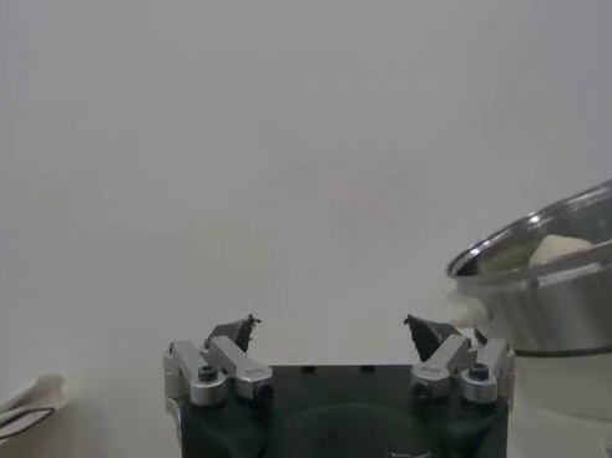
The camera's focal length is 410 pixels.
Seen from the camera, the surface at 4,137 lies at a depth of 708 mm.
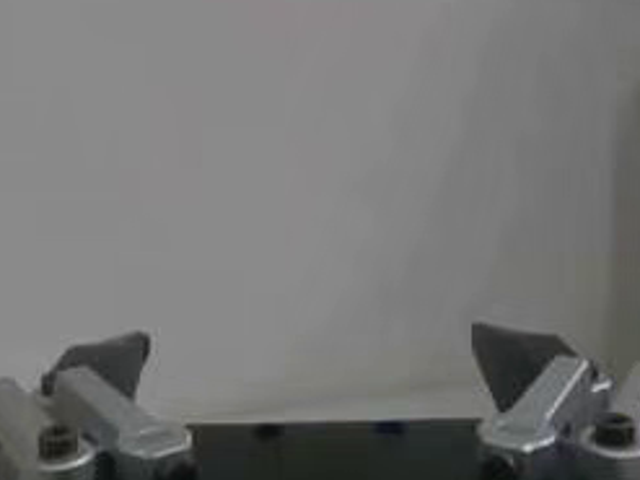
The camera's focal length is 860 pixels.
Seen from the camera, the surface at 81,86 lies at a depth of 514 mm.
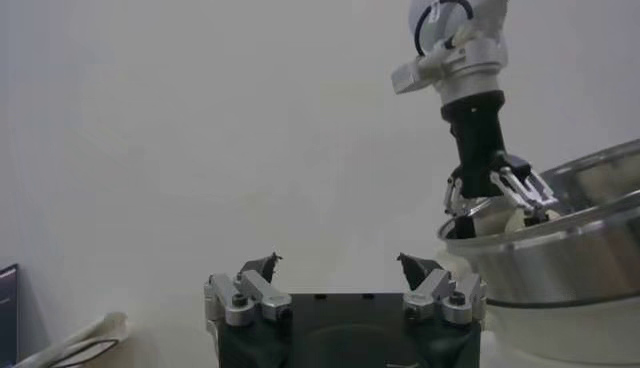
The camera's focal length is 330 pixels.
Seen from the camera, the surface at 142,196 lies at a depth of 702 mm.
